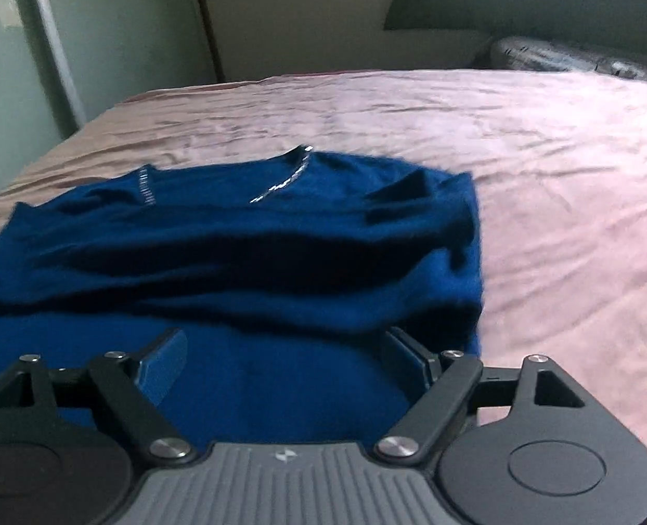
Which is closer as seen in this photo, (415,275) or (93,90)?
(415,275)

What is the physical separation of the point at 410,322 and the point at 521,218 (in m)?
0.140

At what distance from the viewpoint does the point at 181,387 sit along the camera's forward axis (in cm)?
18.2

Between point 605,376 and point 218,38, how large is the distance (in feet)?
5.689

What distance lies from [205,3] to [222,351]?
5.389 ft

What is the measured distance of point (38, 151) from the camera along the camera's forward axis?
804mm

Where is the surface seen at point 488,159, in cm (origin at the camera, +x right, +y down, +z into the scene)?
(15.7, -9.4, 33.3)

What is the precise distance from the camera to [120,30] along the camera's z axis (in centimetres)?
96.5

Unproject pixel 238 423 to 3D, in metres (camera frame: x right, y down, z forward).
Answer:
(-0.037, 0.075, 0.165)

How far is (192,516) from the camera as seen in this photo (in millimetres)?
42

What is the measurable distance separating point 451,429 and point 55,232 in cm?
36.5

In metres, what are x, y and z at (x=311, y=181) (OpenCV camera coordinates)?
(-0.010, -0.070, 0.334)

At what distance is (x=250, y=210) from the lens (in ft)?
0.878

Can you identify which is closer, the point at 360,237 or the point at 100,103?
the point at 360,237

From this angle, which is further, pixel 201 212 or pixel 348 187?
pixel 348 187

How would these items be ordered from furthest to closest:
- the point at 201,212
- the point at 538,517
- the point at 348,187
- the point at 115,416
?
the point at 348,187
the point at 201,212
the point at 115,416
the point at 538,517

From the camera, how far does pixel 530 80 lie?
0.526 meters

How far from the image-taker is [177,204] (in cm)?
33.4

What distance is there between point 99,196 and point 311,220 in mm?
259

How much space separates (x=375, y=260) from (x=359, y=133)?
0.765ft

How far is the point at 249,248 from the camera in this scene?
0.233 m

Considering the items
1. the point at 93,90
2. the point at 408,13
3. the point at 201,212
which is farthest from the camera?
the point at 408,13

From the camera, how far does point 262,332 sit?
0.678 ft
